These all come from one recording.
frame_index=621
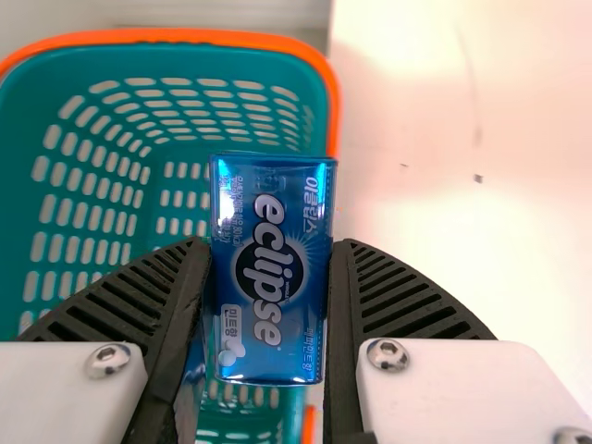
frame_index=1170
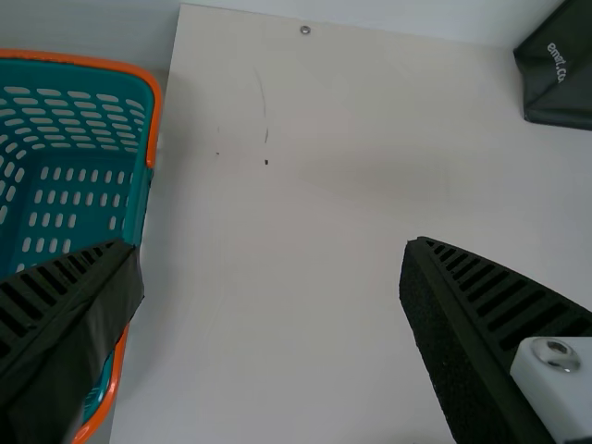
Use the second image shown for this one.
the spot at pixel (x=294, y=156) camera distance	43.9 cm
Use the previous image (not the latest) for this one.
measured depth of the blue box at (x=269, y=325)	11.5 cm
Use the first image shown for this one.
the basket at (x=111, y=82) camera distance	32.5 cm
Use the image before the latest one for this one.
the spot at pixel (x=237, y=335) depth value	11.6 cm
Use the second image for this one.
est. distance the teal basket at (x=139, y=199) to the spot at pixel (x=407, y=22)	42.7 cm
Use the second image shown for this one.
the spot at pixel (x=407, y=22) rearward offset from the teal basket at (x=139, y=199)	15.5 cm
